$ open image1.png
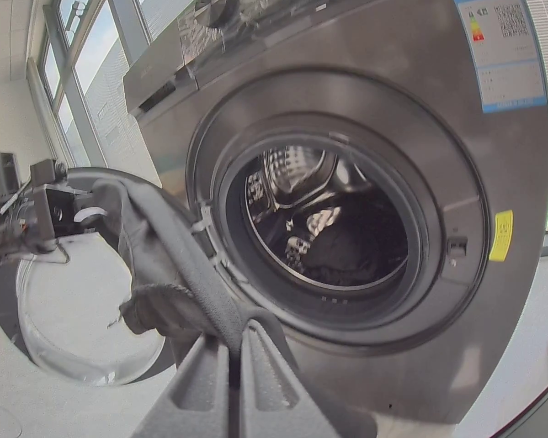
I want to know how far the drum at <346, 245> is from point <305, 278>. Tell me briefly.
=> Somewhere around 0.107 meters.
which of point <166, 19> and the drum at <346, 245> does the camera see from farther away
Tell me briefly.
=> Point <166, 19>, it's more distant.
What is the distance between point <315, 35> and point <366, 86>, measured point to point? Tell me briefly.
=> About 0.069 meters apart.
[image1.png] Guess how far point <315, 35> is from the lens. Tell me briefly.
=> Roughly 0.191 meters.
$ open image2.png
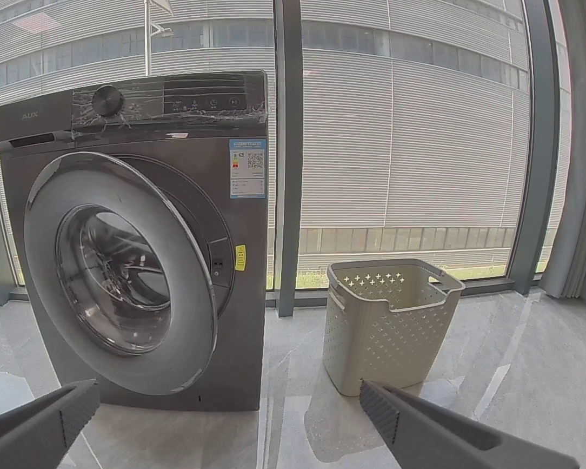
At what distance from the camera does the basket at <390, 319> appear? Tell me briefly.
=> Close to 0.711 meters.
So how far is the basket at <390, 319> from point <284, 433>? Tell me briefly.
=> Somewhere around 0.401 meters.
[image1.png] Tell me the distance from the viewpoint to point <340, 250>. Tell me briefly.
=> That's 0.494 meters.
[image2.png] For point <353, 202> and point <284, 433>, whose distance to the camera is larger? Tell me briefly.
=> Point <353, 202>, by depth.
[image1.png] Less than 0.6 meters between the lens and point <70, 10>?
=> nope
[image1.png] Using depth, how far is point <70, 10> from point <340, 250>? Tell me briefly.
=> I'd say 2.640 meters.
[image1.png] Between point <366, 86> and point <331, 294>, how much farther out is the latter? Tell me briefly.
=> Something like 0.241 meters.
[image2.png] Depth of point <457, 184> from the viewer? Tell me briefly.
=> 1.347 meters or so.
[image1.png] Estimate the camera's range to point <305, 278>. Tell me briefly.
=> It's roughly 0.491 meters from the lens.
